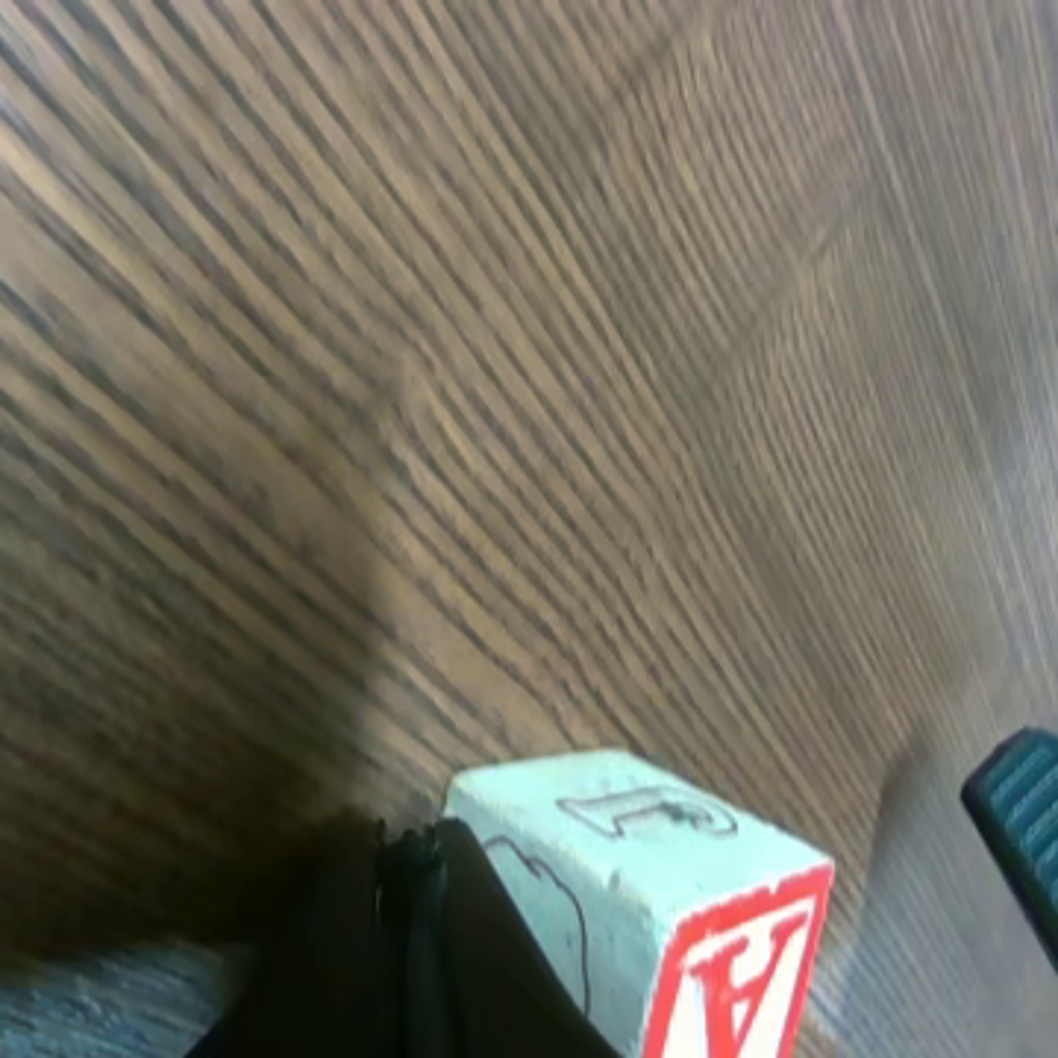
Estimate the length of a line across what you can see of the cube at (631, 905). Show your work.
Physical size ~ 4.2 cm
Edges: (445, 810), (805, 995)
Size in the image = sqrt((805 - 445)**2 + (995 - 810)**2) = 405 px
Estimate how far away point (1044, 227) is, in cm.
16.7
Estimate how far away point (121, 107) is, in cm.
6.8
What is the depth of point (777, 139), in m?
0.115
